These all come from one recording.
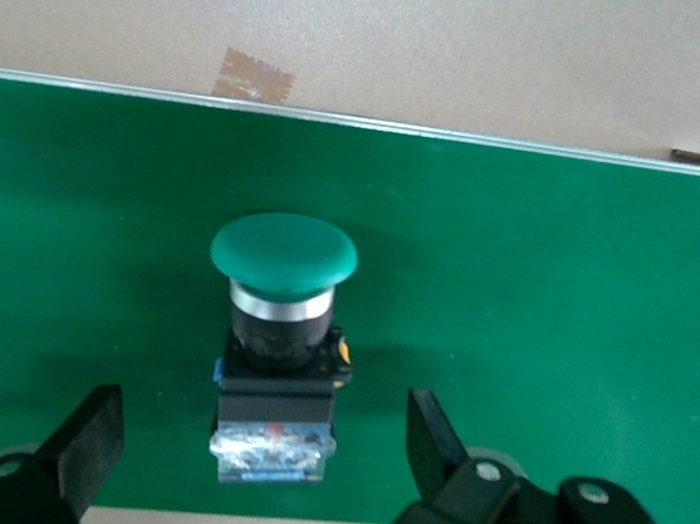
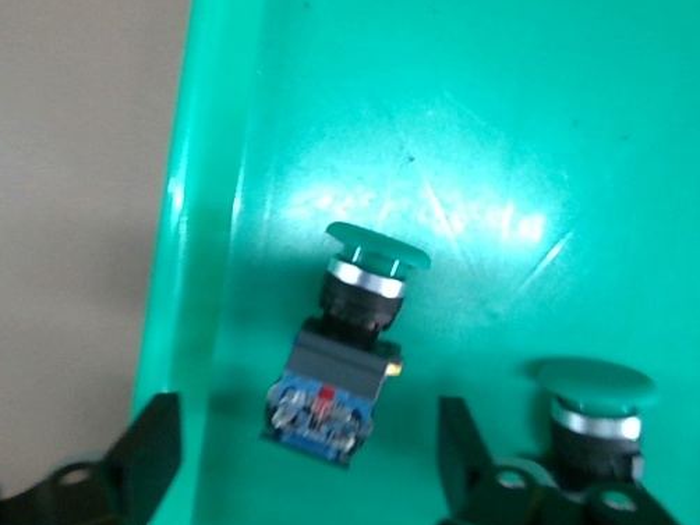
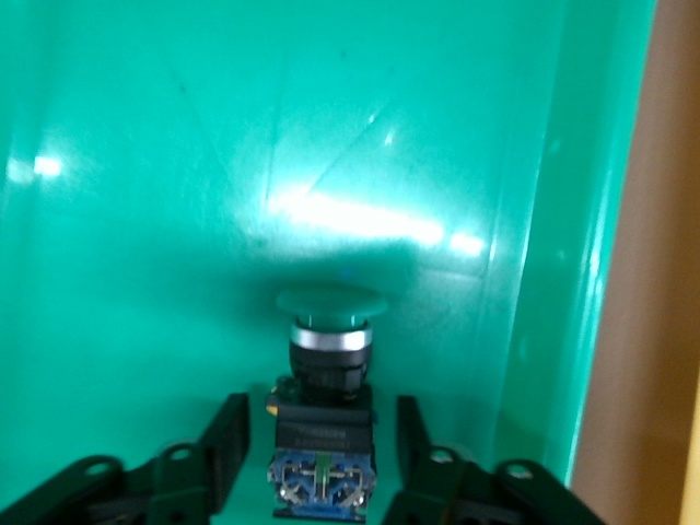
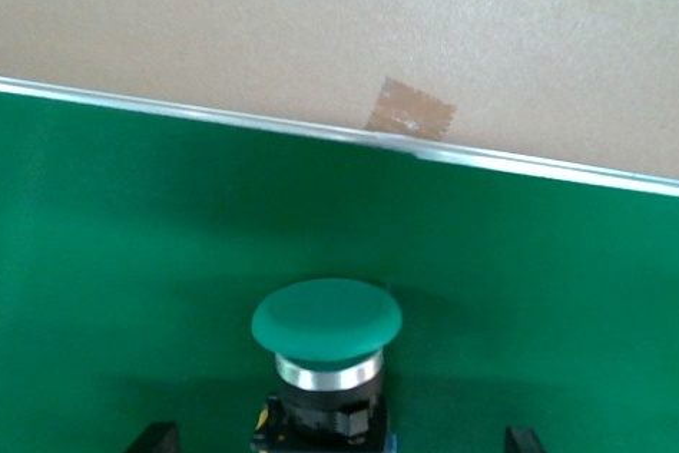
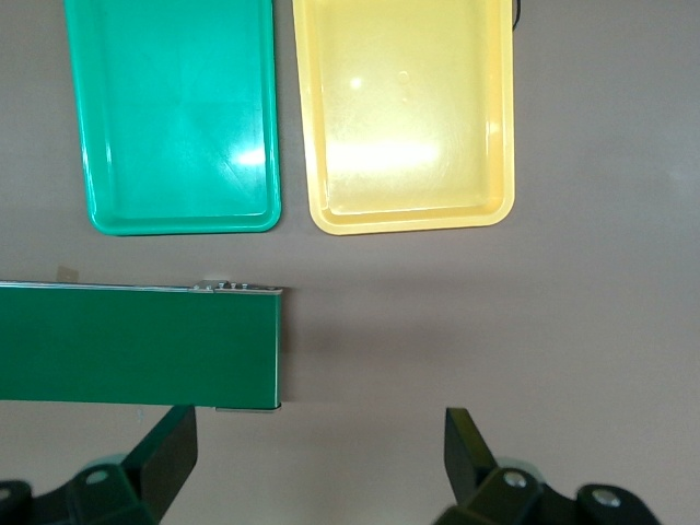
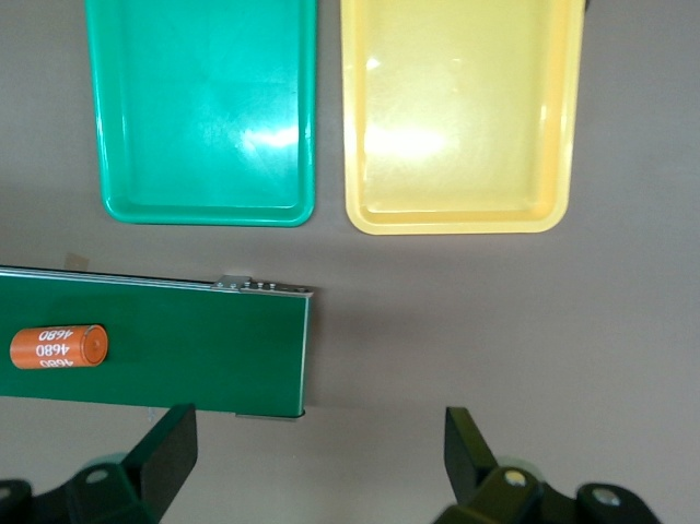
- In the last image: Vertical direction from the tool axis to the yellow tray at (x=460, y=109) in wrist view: up
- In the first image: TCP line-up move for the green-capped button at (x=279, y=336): 0.005 m right; 0.033 m up
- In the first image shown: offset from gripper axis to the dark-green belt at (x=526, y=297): 0.084 m right; 0.036 m up
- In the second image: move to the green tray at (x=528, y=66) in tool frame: 0.083 m right; 0.116 m up; 0.064 m forward
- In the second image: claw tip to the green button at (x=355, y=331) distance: 0.034 m
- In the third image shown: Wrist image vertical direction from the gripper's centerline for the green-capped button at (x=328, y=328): up
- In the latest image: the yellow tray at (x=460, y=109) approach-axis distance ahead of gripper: 0.367 m
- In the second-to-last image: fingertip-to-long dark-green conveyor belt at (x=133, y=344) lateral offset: 0.261 m left
